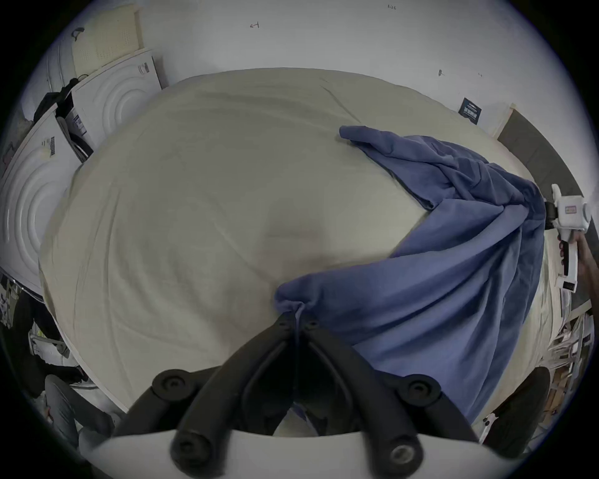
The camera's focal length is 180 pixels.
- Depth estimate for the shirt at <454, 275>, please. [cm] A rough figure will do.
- ~12 cm
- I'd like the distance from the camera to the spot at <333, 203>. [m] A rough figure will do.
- ~0.16 m
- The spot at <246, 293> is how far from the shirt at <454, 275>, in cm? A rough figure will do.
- ~18 cm
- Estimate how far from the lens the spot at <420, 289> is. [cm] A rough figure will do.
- ~12 cm
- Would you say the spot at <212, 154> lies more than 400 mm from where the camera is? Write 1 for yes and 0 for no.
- 0
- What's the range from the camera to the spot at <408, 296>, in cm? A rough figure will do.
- ~11 cm
